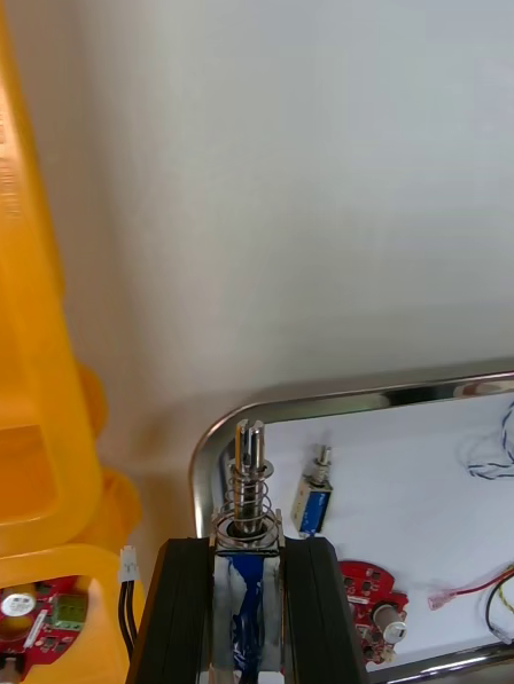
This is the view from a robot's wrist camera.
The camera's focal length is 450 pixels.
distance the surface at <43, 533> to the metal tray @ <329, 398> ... 131 mm.
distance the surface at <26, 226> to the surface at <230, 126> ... 105 mm.
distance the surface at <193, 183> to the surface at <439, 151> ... 121 mm.
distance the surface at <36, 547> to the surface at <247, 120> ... 194 mm.
